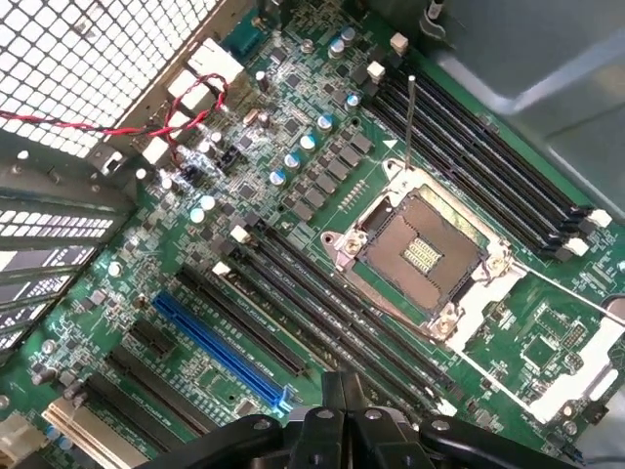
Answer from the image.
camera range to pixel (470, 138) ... 22.2 cm
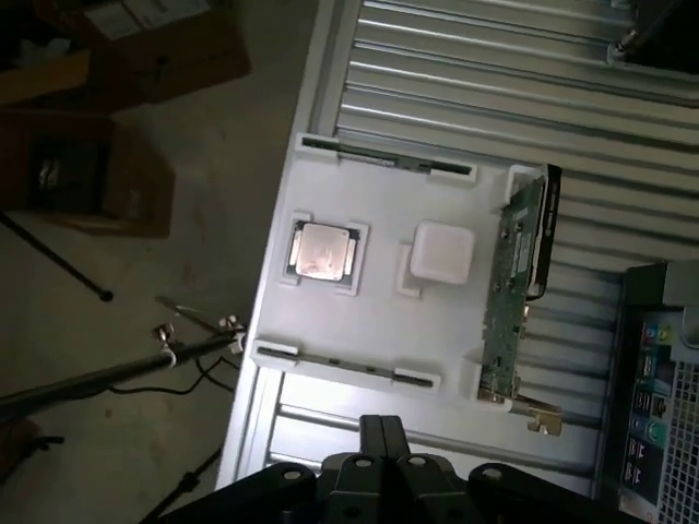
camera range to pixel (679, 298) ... 27.8 cm
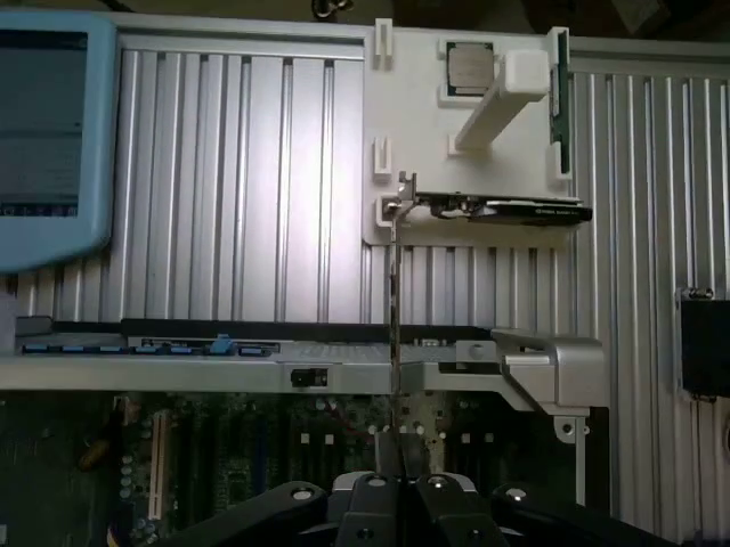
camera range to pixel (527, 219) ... 35.9 cm
